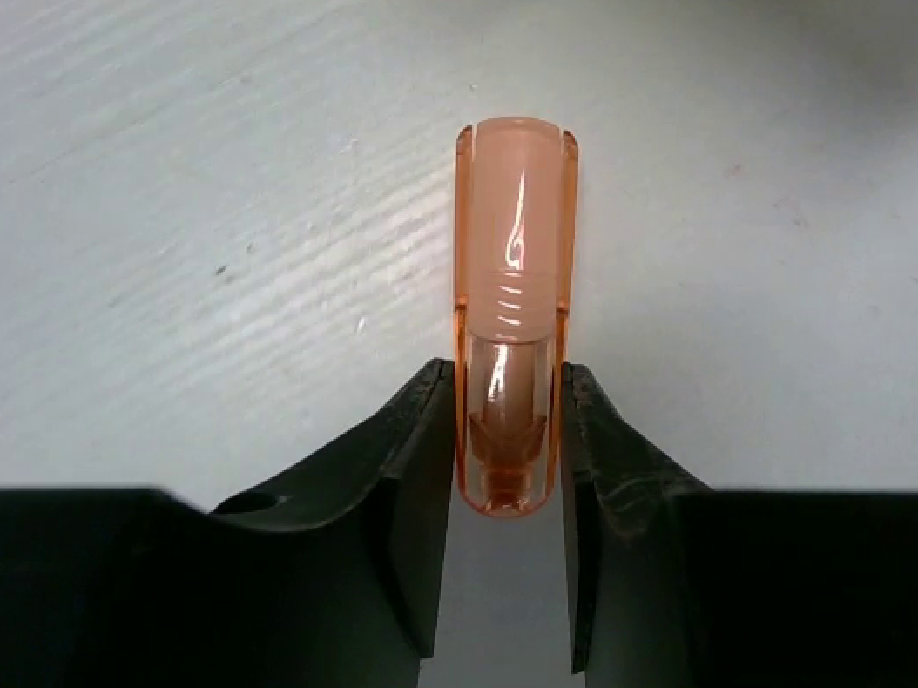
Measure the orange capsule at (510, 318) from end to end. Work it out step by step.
True size ≈ 8.6 cm
Edges: (504, 516), (518, 118)
Apparent size = sqrt((518 - 504)^2 + (516 - 118)^2) = 398 px
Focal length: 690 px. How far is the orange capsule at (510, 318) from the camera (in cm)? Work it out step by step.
Depth = focal length * true size / apparent size = 690 * 8.6 / 398 = 14.9 cm
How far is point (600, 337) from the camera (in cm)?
16.4
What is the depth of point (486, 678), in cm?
15.3
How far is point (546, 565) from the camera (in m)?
0.157
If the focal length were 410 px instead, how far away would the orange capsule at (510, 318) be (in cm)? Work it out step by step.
Depth = focal length * true size / apparent size = 410 * 8.6 / 398 = 8.9 cm
